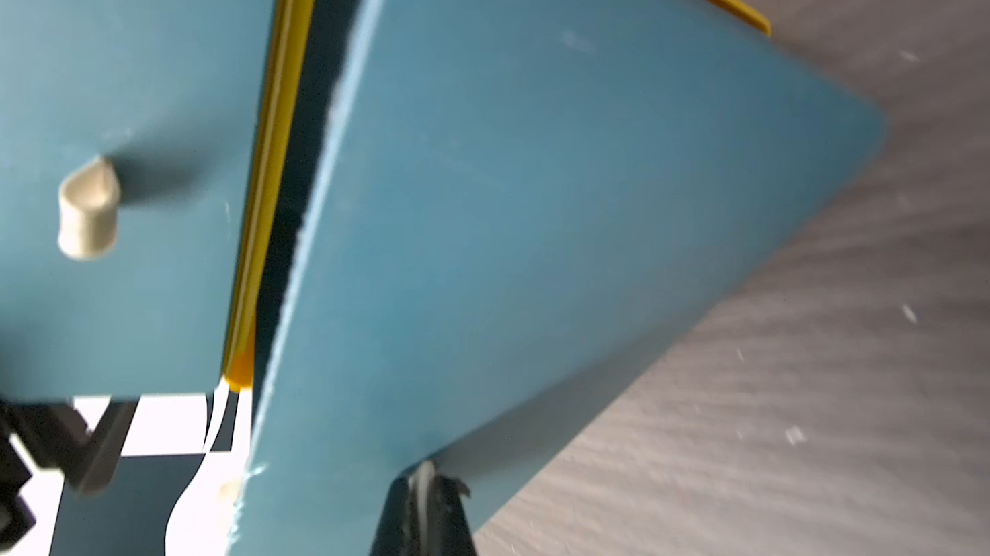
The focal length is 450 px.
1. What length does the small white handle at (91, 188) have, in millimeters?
22
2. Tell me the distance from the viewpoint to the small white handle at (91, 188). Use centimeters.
10.8
